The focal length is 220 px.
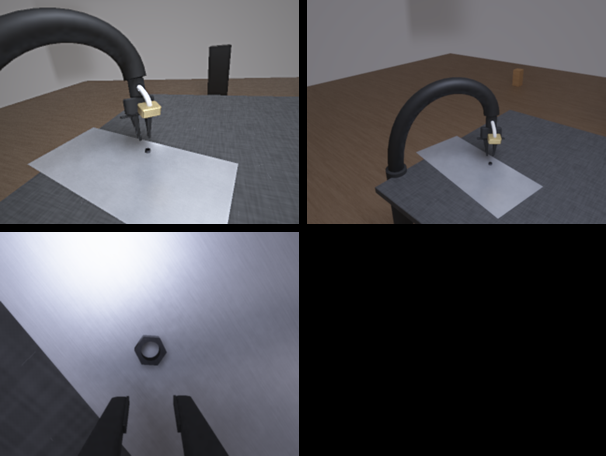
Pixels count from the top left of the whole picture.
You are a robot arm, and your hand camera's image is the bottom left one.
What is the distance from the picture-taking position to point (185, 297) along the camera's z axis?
12.9 centimetres

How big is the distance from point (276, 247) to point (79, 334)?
0.124 metres

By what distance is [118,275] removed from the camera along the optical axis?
0.411ft

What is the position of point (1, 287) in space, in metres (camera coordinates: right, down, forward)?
(-0.082, -0.031, 0.123)

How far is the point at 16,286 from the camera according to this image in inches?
4.85

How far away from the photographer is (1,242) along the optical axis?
4.69 inches

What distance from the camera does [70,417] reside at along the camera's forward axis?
0.454 feet

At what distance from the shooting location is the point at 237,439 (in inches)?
5.77

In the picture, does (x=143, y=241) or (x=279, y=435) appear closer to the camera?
(x=143, y=241)

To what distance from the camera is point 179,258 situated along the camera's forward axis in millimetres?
125

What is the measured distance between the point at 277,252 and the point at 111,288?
9.7 cm

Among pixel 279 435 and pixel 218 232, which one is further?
pixel 279 435

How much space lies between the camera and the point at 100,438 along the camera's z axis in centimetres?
7.7

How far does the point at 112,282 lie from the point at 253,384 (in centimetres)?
10.6

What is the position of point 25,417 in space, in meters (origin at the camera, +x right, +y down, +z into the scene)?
(-0.077, 0.045, 0.137)

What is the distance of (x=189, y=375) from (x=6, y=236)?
0.128 m
